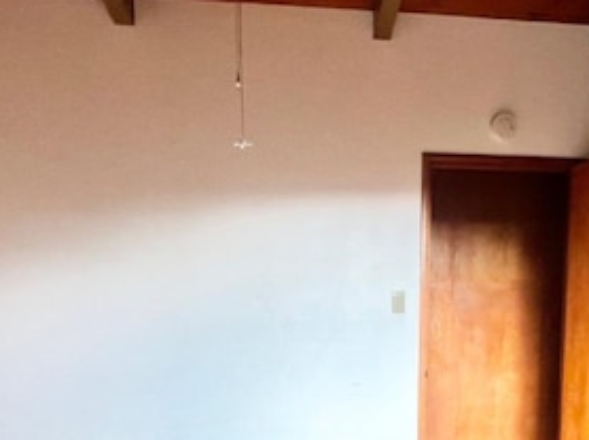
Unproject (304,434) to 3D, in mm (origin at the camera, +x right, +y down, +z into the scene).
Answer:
(52, 1066, 2669)

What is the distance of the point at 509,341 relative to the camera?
12.6 feet

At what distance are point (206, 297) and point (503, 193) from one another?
235 centimetres

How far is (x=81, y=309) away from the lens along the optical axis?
2.74 metres

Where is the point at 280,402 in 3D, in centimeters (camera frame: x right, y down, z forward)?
(-6, 91, 269)

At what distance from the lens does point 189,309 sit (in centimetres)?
273

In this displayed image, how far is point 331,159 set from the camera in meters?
2.82

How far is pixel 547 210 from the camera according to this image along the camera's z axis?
13.1 feet

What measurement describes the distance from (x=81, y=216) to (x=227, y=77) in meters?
0.93

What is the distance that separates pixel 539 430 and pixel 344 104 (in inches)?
107

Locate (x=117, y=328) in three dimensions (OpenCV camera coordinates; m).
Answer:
(-0.81, 0.53, 2.73)

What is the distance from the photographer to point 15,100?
2841 millimetres

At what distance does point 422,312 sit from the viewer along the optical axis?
2.74 metres

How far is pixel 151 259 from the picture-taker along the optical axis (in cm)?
276

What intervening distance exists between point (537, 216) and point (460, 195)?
58cm

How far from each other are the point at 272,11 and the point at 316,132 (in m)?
0.57

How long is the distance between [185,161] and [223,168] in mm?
174

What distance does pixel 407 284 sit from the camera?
276 cm
